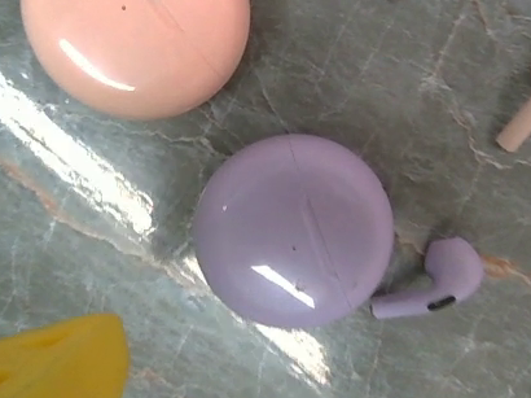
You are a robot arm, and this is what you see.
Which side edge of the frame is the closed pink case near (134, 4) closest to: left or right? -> left
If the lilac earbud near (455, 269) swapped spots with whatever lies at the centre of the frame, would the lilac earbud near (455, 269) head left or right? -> left
